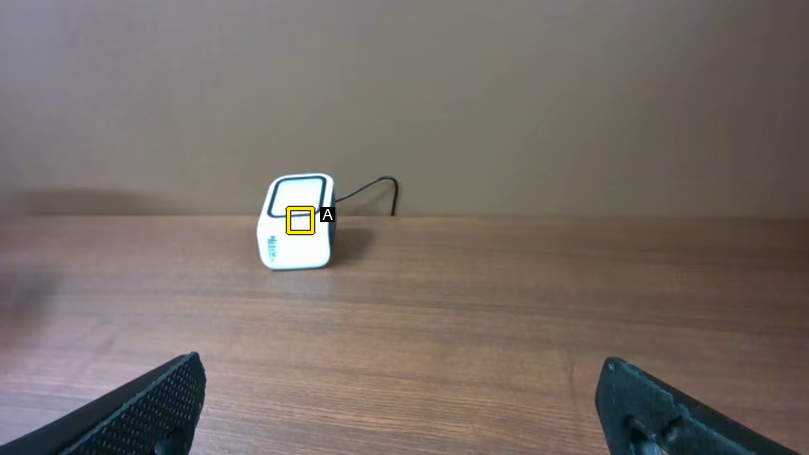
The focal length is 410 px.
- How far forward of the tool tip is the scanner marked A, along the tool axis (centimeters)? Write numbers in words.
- thirty-nine centimetres
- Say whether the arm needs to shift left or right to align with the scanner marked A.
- left
